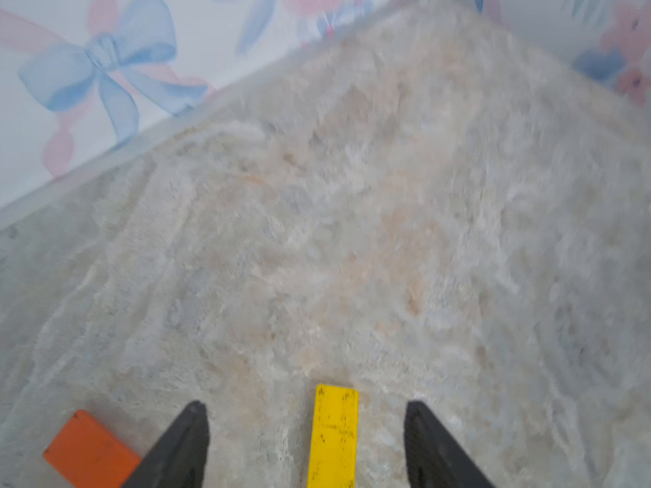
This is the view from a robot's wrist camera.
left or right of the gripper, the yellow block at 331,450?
Right.
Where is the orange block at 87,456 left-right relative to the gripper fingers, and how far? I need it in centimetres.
Left 13.9 cm.
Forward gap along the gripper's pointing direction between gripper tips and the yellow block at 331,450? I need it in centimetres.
Approx. 7.3 cm.
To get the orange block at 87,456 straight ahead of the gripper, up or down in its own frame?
Down.
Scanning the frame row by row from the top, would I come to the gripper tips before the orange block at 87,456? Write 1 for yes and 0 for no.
1.
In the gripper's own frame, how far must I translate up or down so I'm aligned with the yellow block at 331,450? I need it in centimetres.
Down 13.6 cm.
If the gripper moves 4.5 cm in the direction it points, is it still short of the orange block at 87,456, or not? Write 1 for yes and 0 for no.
1
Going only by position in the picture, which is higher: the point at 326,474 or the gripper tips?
The gripper tips.
